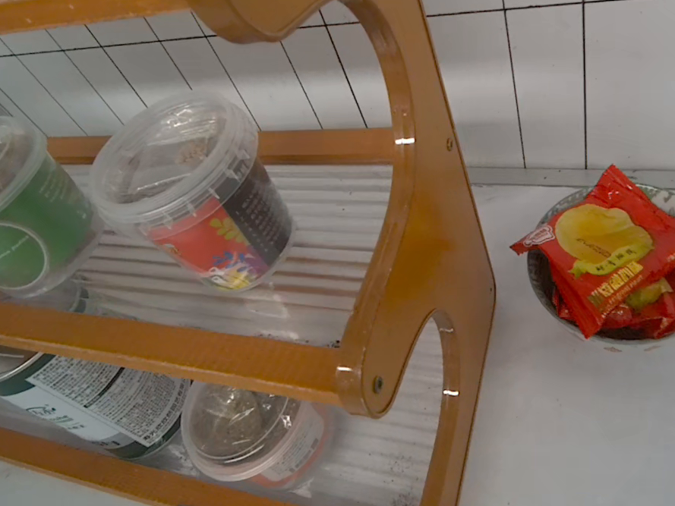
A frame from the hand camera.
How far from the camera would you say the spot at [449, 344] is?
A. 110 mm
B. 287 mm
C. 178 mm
B. 287 mm
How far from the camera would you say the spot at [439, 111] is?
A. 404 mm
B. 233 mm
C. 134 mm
B. 233 mm
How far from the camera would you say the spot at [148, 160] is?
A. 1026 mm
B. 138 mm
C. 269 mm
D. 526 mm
C. 269 mm
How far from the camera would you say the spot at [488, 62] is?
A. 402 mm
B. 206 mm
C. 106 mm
A. 402 mm
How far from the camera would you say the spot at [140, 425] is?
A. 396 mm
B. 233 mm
A. 396 mm
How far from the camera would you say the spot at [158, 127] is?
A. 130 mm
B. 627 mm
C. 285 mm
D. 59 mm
C. 285 mm
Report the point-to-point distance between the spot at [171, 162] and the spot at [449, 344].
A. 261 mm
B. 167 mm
B. 167 mm
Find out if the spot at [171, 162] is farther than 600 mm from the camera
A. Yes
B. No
B. No
